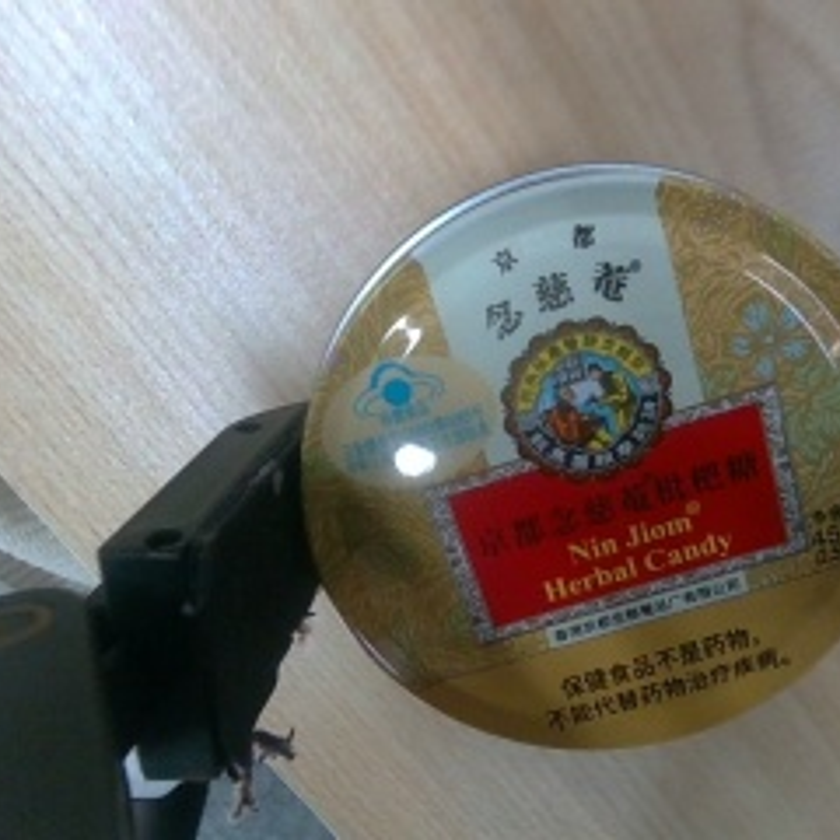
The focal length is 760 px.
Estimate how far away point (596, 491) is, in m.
0.08
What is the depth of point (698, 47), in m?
0.10
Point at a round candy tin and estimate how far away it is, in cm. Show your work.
Pixel: (607, 446)
Edge pixels: (609, 166), (609, 743)
Size in the image = 743 - 166 = 577 px
Real size ~ 6.5 cm
Distance = focal length * real size / size in the image = 760 * 6.5 / 577 = 8.6 cm
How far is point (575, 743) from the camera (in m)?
0.09
